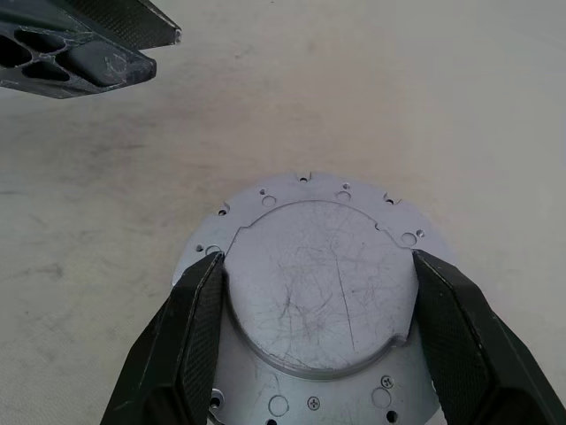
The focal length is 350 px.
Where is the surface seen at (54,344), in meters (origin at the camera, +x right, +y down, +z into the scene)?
(-0.077, 0.046, 0.119)

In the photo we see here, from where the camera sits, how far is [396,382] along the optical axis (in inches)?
3.37

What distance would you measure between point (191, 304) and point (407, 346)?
57mm

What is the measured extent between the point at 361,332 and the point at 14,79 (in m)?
0.110

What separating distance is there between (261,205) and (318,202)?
0.063 feet

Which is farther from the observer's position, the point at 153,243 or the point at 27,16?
the point at 153,243

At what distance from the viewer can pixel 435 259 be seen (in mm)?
97

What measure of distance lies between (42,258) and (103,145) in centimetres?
6.8

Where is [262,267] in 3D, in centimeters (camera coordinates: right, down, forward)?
(-0.5, 1.7, 10.1)

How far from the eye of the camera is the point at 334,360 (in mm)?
85

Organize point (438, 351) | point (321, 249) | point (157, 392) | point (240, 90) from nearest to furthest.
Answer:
point (157, 392) → point (438, 351) → point (321, 249) → point (240, 90)

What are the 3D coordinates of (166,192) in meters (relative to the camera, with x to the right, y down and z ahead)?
(-0.052, -0.008, 0.162)

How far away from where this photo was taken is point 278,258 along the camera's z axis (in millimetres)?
103

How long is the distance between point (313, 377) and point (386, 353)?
0.066 feet

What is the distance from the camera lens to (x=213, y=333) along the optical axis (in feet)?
0.293

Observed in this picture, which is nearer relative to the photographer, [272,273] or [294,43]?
[272,273]

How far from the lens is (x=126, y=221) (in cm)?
15.1

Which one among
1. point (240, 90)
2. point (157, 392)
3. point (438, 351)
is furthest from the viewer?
point (240, 90)

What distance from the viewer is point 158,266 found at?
0.455 feet

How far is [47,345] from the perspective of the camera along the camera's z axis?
0.118m

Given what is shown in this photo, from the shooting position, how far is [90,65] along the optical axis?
8.9 centimetres

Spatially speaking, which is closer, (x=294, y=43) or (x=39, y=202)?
(x=39, y=202)

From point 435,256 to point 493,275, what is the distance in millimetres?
50
